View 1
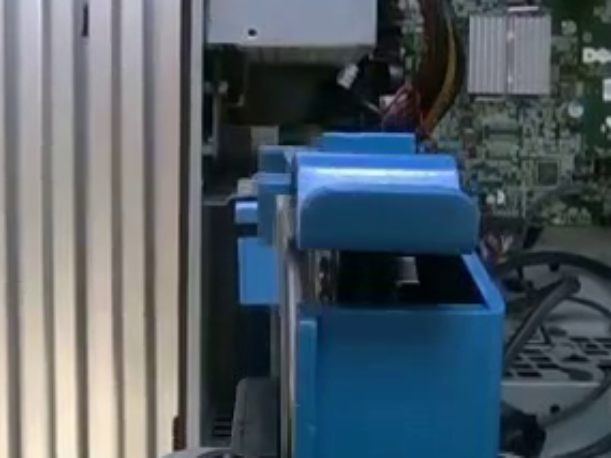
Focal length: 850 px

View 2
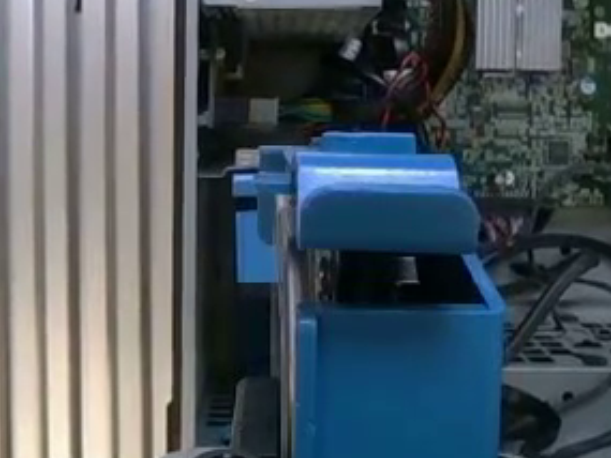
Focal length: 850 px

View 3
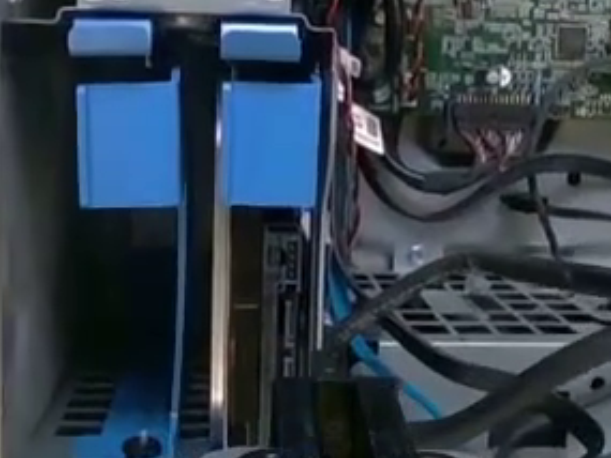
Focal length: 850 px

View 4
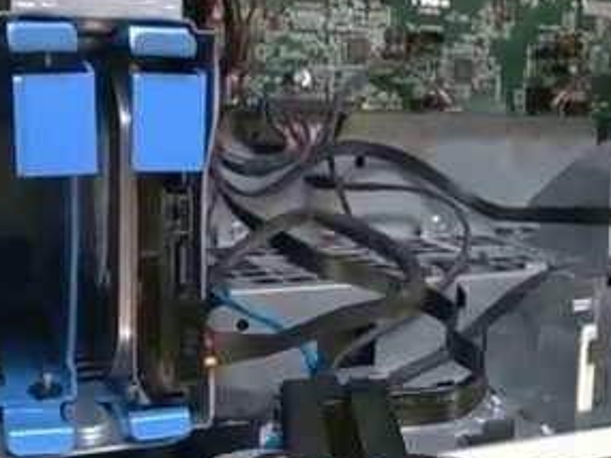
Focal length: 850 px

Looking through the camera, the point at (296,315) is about two hundred ninety-five millimetres away.
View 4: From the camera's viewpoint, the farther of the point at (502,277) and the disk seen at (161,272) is the point at (502,277).
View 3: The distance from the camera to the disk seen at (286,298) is one hundred ninety millimetres.
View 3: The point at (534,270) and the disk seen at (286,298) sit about one hundred fifty-one millimetres from each other.
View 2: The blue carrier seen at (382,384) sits ninety-six millimetres from the camera.
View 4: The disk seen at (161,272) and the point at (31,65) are sixty-six millimetres apart.
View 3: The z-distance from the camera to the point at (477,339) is two hundred forty-six millimetres.
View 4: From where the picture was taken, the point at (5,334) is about three hundred fifteen millimetres away.
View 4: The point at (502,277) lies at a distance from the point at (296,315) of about ninety-three millimetres.
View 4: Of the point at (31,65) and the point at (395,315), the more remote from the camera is the point at (395,315).
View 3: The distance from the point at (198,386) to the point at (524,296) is one hundred twenty-eight millimetres.
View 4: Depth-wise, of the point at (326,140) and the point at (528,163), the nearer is the point at (326,140).
